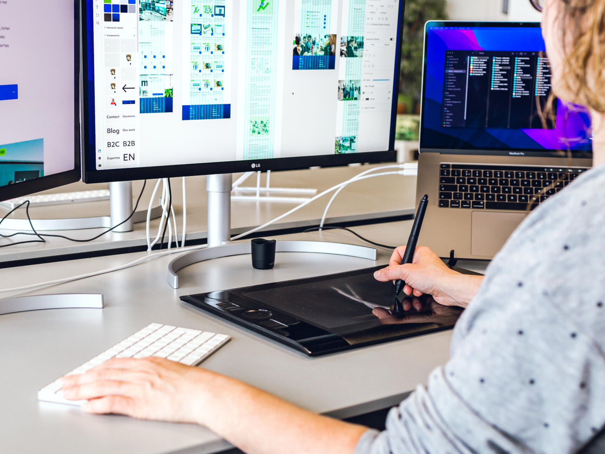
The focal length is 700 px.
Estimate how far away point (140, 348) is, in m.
0.854
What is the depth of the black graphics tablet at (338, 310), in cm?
99.5
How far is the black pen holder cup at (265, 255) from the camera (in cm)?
122.4
